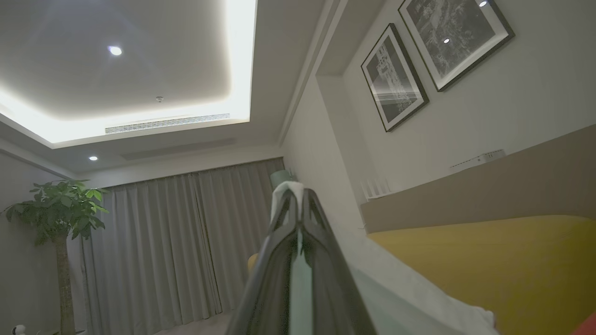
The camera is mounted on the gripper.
### Pixel column 355, row 123 or pixel column 126, row 220: which one is nearer the camera?
1: pixel column 126, row 220
2: pixel column 355, row 123
2

### Pixel column 77, row 96 farther than pixel column 491, row 154 by?
1: 1.13 m
2: 0.30 m
3: 0.58 m
1

### Give an estimate of the distance between pixel column 126, row 220 and pixel column 106, row 146.
1: 0.53 m
2: 2.09 m
3: 0.27 m
4: 1.06 m
4

### How far does the camera sit from pixel column 352, row 59?
1: 1.32 m
2: 2.03 m
3: 0.86 m
4: 3.11 m
2

### Which has the larger depth value, pixel column 106, row 146 or pixel column 319, row 262?
1: pixel column 106, row 146
2: pixel column 319, row 262
1

### Find the real distance, not the image one, between pixel column 491, row 154 and pixel column 352, row 59.
1: 0.78 m
2: 1.49 m
3: 0.41 m
2

